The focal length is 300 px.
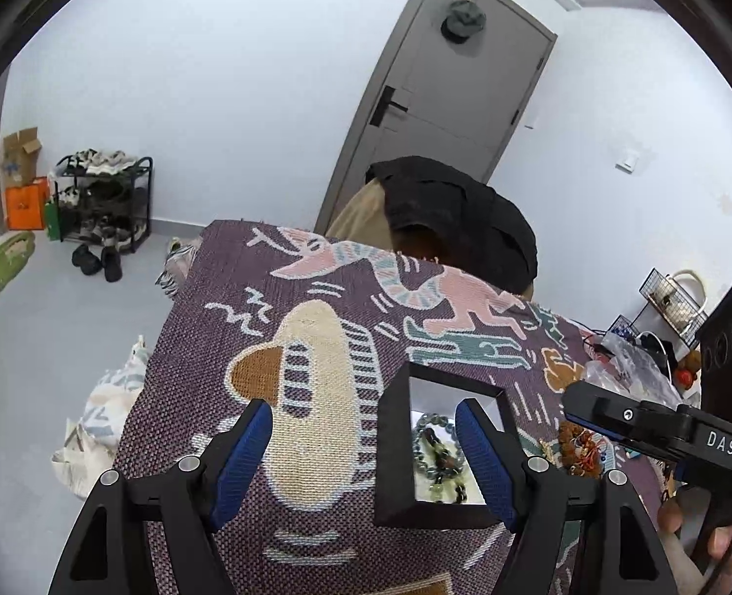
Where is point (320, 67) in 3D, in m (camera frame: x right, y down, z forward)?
(-0.217, -1.155, 1.180)

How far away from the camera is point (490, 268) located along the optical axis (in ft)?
2.220

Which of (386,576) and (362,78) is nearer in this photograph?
(386,576)

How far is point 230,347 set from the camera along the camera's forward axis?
248 millimetres

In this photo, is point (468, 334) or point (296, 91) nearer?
point (468, 334)

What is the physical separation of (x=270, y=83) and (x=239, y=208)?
72.7 cm

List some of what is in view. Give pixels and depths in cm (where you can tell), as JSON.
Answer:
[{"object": "purple patterned cloth", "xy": [310, 285], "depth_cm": 36.9}, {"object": "dark garment", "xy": [458, 226], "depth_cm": 67.0}, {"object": "clear plastic bag", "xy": [625, 368]}]

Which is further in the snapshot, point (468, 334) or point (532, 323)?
point (532, 323)

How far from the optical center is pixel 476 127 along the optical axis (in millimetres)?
1480

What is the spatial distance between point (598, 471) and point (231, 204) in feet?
6.024

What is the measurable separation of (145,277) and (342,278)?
1352mm

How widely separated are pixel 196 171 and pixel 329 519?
68.26 inches

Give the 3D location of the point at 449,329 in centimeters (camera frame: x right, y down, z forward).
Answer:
(11.5, 4.4, 40.5)

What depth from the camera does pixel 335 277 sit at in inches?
15.83

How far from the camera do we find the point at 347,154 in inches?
59.17

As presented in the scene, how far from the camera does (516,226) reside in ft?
2.304

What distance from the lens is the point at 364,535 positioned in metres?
0.160

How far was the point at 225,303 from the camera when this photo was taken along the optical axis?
0.933 feet
